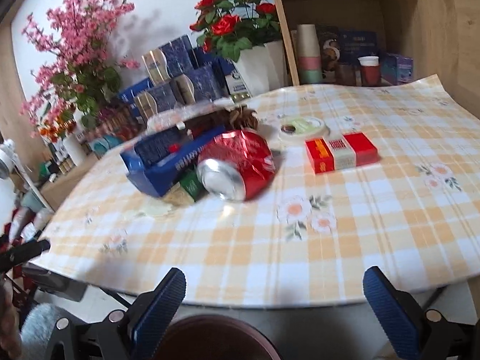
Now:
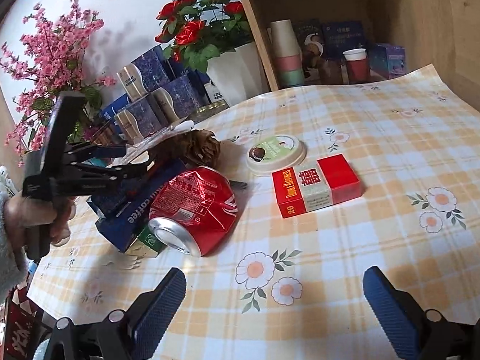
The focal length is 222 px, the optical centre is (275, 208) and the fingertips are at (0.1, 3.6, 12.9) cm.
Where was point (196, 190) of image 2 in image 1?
[240, 147]
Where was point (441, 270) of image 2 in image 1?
[445, 215]
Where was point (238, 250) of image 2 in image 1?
[277, 196]
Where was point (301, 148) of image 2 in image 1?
[325, 128]
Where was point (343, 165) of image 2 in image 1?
[364, 139]
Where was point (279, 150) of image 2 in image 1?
[308, 127]
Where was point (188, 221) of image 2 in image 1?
[236, 167]
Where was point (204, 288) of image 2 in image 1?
[246, 226]
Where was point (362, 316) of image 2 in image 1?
[388, 242]
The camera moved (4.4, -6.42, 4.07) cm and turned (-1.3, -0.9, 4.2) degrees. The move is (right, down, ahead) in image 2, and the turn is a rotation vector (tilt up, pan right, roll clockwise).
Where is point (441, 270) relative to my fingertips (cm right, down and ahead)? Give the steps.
In image 1: (445, 215)
Lens distortion: too large to triangulate
Depth ≈ 14.6 cm
Right of the camera ≈ 14.3 cm
Down from the camera ≈ 5.4 cm
From the fingertips = (right, down, depth) − fingertips = (14.3, 5.4, 14.6) − (0.1, 3.6, 12.9) = (14.2, 1.8, 1.7) cm
If I closed now, would that point be between the fingertips? no
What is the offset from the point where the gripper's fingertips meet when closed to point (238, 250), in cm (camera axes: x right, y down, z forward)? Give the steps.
In image 1: (277, 196)
Lens distortion: small
With the camera's turn undone = (277, 196) rotated by (1.3, 0.9, -4.2) degrees = (279, 191)
Shift in y = 191 − 250 = -59 px
Pixels from centre = 191 − 208 = -17 px
Depth = (focal length × move down − pixels from centre × move ahead) / shift = (222 × (-6.42) − (-17) × 4.07) / (-59) = (-1425.24 − (-69.19)) / (-59) = -1356.05 / (-59) = 23.0 cm
Right of the camera ≈ -4.0 cm
Down from the camera ≈ 4.5 cm
From the fingertips = (right, down, depth) − fingertips = (-4.0, 4.5, 23.0) − (0.1, 3.6, 12.9) = (-4.1, 0.9, 10.1) cm
If I closed now, would that point be between the fingertips? no
